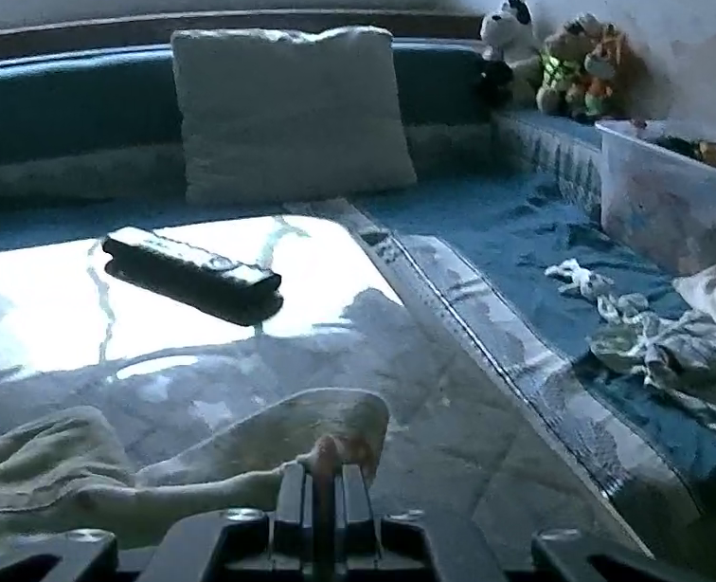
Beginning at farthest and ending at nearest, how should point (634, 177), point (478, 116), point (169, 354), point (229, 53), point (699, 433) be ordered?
point (478, 116) > point (229, 53) > point (634, 177) > point (699, 433) > point (169, 354)

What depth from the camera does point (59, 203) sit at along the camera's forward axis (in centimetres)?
174.6

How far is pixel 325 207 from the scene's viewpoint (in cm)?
175.4

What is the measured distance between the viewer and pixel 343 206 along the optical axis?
1.739 metres

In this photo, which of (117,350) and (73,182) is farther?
(73,182)

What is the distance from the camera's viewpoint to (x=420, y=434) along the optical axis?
357 mm

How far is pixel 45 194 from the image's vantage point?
175.3 centimetres

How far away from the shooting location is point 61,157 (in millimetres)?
1748

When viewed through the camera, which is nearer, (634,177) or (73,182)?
(634,177)

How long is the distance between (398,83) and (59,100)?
93.9 cm

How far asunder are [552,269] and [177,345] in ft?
3.351

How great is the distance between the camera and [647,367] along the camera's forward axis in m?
0.981

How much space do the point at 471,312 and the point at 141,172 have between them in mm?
1054

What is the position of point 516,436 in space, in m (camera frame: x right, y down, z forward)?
(0.084, 0.076, 0.359)

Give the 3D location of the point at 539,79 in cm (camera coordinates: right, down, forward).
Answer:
(53.2, -61.6, 194.8)

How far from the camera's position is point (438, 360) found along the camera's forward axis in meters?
0.426

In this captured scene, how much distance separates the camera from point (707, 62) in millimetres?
1453

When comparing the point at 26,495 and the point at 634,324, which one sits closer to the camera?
the point at 26,495

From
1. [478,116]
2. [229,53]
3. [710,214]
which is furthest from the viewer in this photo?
[478,116]

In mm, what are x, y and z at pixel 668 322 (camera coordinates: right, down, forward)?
(541, 52, 1145)

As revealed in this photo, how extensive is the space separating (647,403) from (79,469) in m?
0.870

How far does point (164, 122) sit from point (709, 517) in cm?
158.8

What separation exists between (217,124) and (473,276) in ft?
2.738
